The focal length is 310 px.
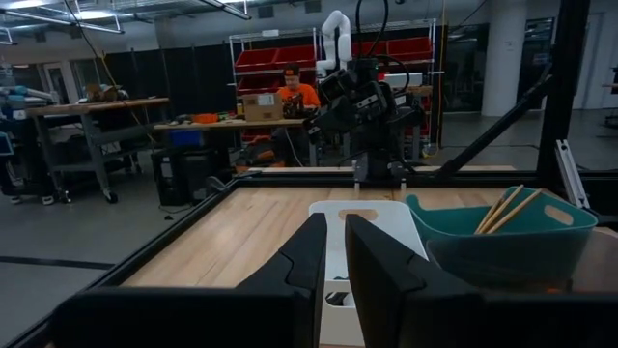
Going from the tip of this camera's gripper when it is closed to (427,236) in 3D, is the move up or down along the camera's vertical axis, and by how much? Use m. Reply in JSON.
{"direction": "down", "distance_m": 0.052}

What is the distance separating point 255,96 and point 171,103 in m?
2.113

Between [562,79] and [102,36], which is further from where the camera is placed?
[102,36]

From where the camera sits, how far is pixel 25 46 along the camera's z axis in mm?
4439

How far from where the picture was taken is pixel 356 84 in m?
0.612

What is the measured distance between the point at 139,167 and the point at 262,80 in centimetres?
220.9

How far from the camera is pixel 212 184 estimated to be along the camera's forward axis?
2.505ft

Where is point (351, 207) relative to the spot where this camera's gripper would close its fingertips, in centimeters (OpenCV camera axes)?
(5.0, 2.5, 34.9)

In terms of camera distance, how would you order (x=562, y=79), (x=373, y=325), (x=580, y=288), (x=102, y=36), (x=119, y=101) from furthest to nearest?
1. (x=102, y=36)
2. (x=119, y=101)
3. (x=562, y=79)
4. (x=580, y=288)
5. (x=373, y=325)

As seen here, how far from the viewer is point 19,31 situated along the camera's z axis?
4.423m

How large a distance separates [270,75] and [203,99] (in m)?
1.183

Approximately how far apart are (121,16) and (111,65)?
81.7 cm

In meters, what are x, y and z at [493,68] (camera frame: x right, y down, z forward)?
(2.709, -1.613, 4.592)

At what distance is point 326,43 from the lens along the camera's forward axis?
2.596 meters

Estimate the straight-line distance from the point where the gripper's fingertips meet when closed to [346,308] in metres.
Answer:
0.204

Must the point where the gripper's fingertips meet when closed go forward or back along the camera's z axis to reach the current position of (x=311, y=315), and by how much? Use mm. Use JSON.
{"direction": "back", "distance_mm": 52}

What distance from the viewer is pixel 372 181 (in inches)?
29.52

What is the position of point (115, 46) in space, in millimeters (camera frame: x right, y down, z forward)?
(-3043, -2022, 4810)

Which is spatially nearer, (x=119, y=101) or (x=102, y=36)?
(x=119, y=101)

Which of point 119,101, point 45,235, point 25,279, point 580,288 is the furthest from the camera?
point 119,101

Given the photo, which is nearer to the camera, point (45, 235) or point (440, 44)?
point (45, 235)

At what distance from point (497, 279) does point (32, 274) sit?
9.163ft

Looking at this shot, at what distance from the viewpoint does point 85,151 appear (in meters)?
3.646

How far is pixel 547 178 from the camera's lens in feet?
2.198

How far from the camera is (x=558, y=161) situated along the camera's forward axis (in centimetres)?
63.6

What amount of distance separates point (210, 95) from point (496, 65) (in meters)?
4.232

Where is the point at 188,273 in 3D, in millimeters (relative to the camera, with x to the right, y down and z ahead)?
(-171, 134, 436)
